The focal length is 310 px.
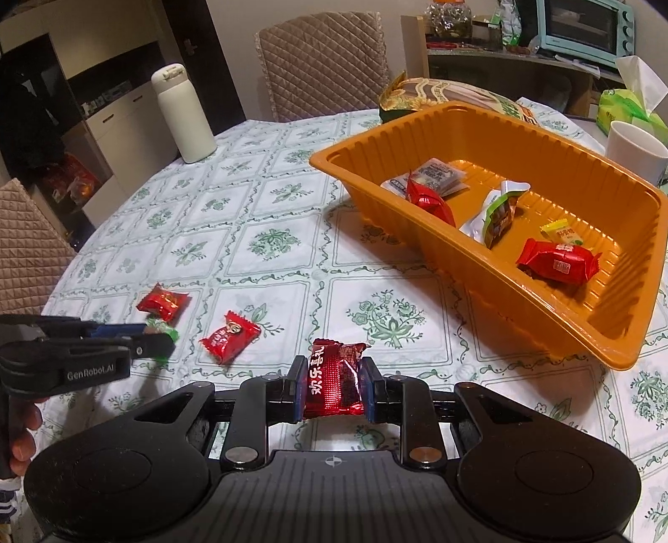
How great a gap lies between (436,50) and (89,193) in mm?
2163

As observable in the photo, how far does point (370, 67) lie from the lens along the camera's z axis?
885 mm

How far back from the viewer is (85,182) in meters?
1.621

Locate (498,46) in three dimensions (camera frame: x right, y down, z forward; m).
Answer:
(0.512, -0.712, 0.697)

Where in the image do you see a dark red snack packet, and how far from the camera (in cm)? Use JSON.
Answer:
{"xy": [334, 381], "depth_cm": 13.0}

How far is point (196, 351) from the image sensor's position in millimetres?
224

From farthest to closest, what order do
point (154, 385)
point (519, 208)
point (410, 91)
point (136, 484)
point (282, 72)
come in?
1. point (282, 72)
2. point (410, 91)
3. point (519, 208)
4. point (154, 385)
5. point (136, 484)

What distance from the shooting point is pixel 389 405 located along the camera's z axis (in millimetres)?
89

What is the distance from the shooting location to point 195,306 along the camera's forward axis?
0.256m

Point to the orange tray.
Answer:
[460, 259]

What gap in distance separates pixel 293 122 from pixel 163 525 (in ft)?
1.897

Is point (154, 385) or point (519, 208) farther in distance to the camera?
point (519, 208)

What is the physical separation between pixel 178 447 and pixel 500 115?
1.216 ft

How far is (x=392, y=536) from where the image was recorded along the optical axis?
0.035 m

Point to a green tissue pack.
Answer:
(628, 107)

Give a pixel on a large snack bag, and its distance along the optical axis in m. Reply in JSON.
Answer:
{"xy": [452, 93], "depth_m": 0.394}

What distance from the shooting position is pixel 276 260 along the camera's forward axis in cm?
27.3

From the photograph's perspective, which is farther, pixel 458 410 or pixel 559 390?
pixel 559 390

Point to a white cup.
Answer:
(637, 152)

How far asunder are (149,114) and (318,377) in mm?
2832

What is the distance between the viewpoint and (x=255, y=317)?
23.5cm

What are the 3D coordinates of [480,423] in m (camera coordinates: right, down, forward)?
(0.035, 0.036, 0.064)
